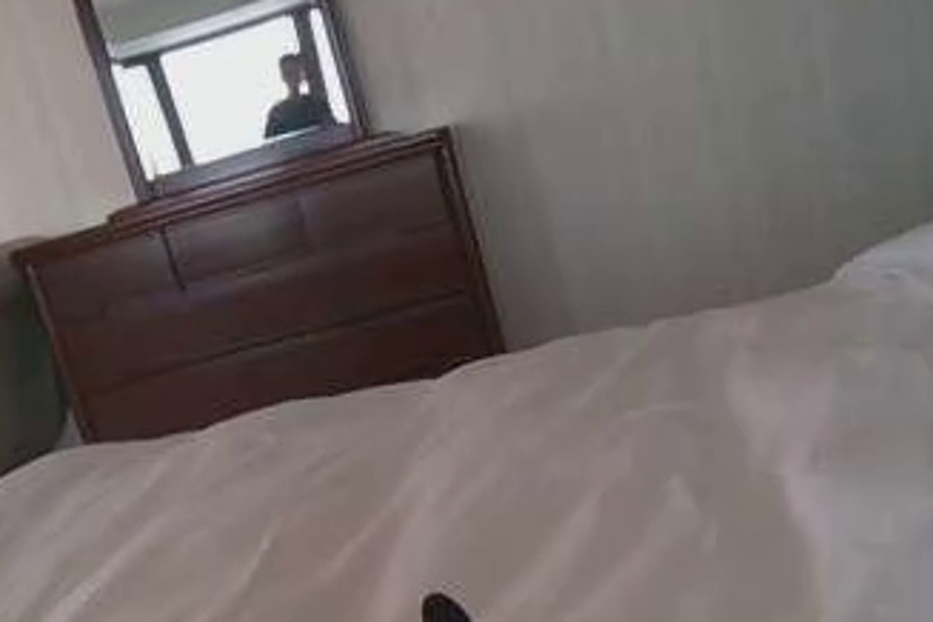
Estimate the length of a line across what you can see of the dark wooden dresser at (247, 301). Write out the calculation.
Real span ~ 112.7 cm
Edges: (57, 356), (474, 237)
Span in pixels = sqrt((474 - 57)**2 + (356 - 237)**2) = 434 px
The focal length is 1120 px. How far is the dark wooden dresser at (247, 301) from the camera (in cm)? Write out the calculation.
Distance from the camera = focal length * real span / span in pixels = 1120 * 112.7 / 434 = 290.8 cm
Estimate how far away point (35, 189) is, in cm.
331.3
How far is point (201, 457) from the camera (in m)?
1.19
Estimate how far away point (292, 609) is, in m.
0.74
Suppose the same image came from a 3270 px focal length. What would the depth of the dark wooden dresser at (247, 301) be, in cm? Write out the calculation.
Distance from the camera = focal length * real span / span in pixels = 3270 * 112.7 / 434 = 849.1 cm
